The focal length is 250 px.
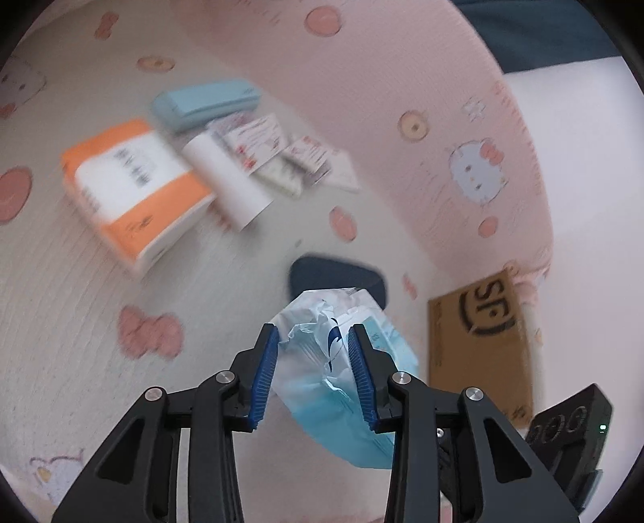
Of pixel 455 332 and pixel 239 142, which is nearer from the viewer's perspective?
pixel 239 142

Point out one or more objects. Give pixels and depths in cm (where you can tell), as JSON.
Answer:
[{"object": "white paper roll", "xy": [228, 181], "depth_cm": 20.4}, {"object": "dark navy case", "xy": [336, 276], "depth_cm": 26.6}, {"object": "light blue case", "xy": [205, 103], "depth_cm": 21.8}, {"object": "brown cardboard box", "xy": [481, 350], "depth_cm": 34.4}, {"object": "sheet", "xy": [60, 322]}, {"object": "orange-and-white tissue pack", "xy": [137, 189], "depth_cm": 12.6}]

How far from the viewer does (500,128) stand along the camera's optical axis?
362 millimetres

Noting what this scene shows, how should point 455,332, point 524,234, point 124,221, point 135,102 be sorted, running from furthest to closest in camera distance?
1. point 524,234
2. point 455,332
3. point 135,102
4. point 124,221

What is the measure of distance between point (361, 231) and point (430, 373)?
294 mm

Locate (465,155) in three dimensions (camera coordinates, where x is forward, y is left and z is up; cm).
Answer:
(43.0, -32.6, 24.8)

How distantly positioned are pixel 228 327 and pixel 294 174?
220 mm

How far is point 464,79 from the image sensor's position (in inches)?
12.17

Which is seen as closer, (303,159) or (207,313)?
(207,313)

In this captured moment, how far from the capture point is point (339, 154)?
430mm

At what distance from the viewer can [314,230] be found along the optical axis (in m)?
0.320

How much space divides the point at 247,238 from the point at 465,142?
0.484 m

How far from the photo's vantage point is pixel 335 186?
1.284 ft

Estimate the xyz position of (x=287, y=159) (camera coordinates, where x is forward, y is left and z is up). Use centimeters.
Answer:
(31.7, 4.1, 15.0)

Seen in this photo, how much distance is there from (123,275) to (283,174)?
22.6 cm

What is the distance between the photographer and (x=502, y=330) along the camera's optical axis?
331 mm

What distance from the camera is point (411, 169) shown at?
46.8 centimetres

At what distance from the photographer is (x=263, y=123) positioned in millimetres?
273
